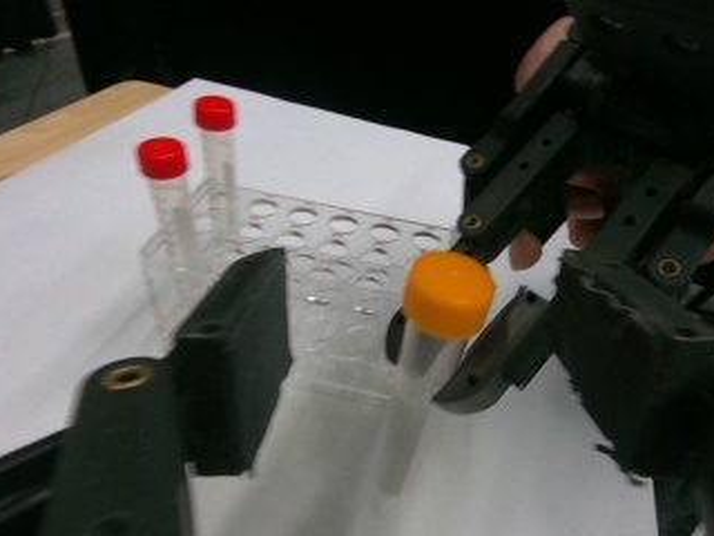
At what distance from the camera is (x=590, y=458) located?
0.830 feet

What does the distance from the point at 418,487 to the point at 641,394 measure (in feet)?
0.62

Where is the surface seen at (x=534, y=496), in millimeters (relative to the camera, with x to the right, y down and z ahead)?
(88, 114, 236)

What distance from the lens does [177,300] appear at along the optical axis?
264 millimetres

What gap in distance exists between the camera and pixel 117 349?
0.28 metres

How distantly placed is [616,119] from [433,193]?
29.4cm

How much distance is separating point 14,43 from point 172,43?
133.6 centimetres

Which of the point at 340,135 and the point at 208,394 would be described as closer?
the point at 208,394

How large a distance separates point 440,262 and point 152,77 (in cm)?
153.2

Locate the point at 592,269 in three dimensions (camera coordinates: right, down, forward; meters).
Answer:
(0.043, 0.000, 0.087)

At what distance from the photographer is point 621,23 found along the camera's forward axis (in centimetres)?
13.3

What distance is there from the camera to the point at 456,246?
151 mm

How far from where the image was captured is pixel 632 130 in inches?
5.58

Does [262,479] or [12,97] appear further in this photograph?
[12,97]

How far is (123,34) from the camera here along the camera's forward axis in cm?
131.3

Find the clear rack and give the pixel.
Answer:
(331, 278)

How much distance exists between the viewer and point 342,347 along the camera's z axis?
258 millimetres

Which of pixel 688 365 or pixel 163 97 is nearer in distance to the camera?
pixel 688 365
